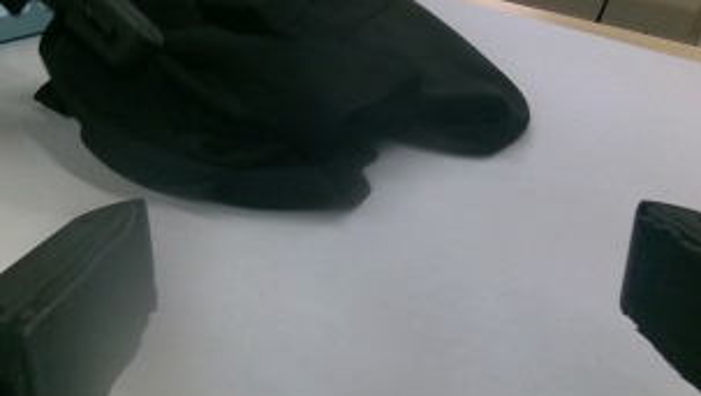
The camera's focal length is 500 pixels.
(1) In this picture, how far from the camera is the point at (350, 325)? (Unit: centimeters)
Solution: 17.4
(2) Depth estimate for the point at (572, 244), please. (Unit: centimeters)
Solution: 20.9
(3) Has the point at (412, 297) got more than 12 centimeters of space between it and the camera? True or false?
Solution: True.
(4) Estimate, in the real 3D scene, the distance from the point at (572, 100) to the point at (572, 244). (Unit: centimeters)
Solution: 13.7
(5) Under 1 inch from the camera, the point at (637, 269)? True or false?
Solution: False.
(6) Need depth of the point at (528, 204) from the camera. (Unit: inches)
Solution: 9.0
